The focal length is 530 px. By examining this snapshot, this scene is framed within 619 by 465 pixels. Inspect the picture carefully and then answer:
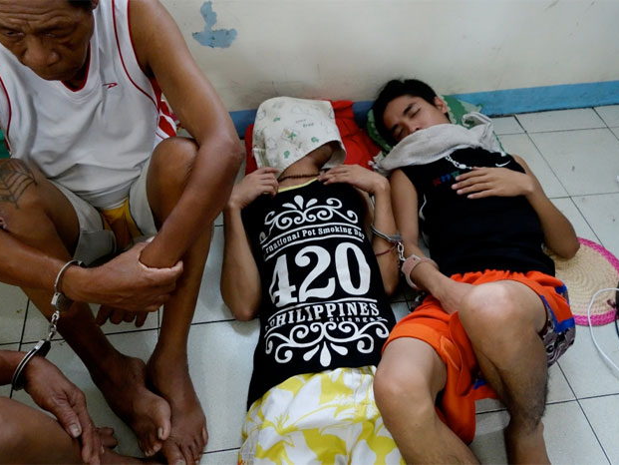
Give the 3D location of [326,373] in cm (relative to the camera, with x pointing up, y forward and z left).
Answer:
(-31, 114, -4)

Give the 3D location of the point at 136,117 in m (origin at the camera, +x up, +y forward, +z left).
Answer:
(0.27, 1.24, 0.41)

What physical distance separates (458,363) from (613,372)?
55 centimetres

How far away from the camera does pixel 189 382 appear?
4.17ft

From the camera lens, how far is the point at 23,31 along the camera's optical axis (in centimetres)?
88

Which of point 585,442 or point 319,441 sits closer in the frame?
point 319,441

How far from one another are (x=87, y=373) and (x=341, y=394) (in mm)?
694

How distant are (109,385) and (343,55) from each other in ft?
4.13

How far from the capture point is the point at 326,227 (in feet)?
4.51

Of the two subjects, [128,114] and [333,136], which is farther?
[333,136]

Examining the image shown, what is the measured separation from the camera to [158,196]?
1.16 m

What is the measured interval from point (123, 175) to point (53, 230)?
28 cm

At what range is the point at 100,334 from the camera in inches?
47.7

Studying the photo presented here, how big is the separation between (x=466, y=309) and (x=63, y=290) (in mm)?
814

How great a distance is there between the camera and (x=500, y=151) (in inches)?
65.0

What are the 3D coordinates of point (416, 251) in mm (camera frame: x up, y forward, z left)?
(-53, 1430, -287)

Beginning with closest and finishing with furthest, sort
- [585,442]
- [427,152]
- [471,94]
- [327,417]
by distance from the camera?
[327,417] < [585,442] < [427,152] < [471,94]

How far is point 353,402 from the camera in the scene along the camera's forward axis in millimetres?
1116

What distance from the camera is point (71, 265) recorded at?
3.31 ft

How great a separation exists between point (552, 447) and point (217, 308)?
0.92m

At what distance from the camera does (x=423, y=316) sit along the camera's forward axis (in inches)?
49.7

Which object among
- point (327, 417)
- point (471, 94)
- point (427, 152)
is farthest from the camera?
point (471, 94)

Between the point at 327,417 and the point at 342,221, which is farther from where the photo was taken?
the point at 342,221
